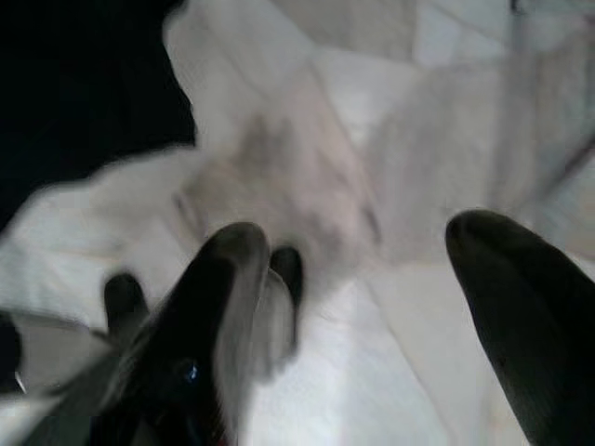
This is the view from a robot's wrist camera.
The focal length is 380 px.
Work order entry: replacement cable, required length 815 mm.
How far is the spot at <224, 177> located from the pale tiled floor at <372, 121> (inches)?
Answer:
9.3 inches
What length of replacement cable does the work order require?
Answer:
The work order requires a replacement cable length of 815 mm.
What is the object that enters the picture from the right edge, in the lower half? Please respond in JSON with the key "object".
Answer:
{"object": "dark gripper finger"}
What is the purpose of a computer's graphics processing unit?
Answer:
A graphics processing unit performs the calculations needed to render images and video for display.
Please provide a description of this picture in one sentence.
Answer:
The picture is a blurry view past dark gripper fingers toward a pale, patchy surface, with a large black shape in the upper left corner.
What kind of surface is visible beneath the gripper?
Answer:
The surface is pale and patchy, with whitish and greyish-brown areas that resemble stone tiles.
